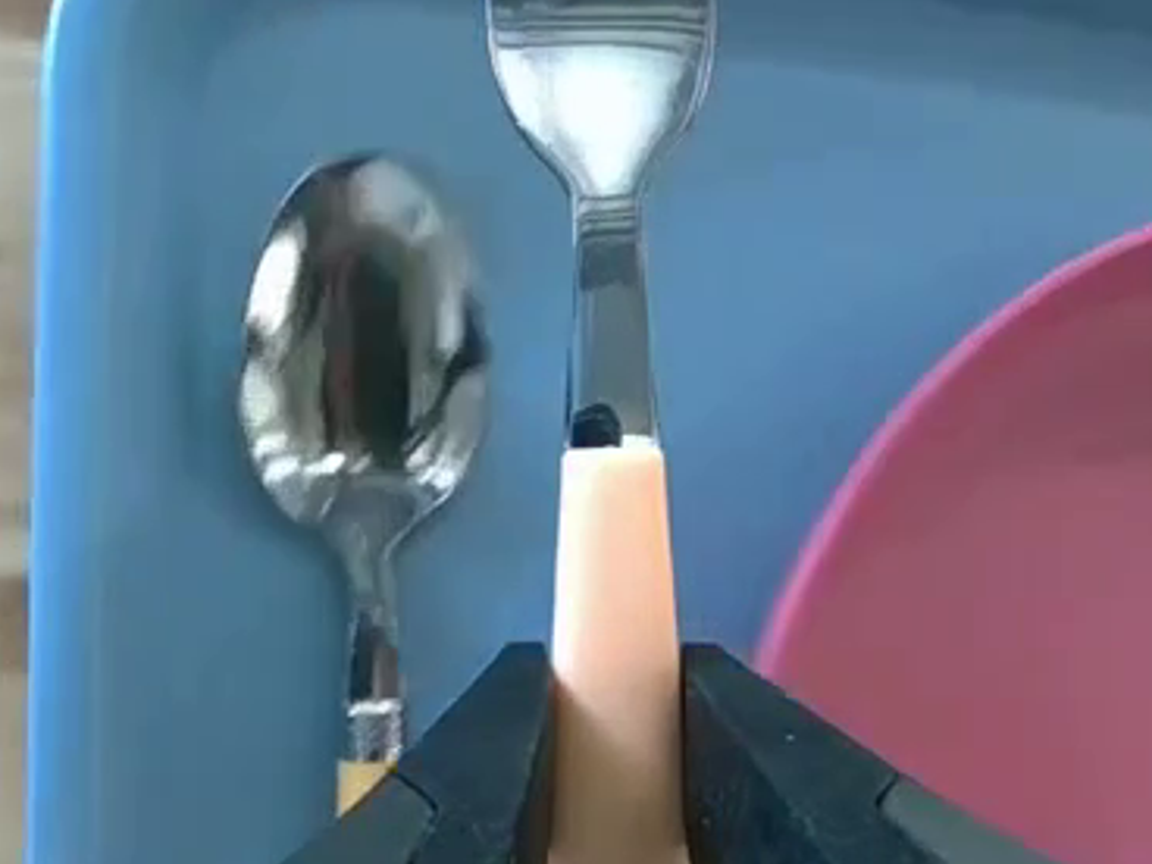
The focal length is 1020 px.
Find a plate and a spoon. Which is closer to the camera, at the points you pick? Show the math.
Plate: pixel (1150, 574), depth ~ 23.1 cm
Spoon: pixel (355, 292), depth ~ 16.3 cm
Depths: 16.3 < 23.1
Answer: spoon
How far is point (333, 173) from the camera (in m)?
0.163
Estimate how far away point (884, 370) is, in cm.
21.6
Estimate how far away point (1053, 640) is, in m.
0.223
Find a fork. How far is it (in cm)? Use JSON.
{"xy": [599, 73], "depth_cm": 10.1}
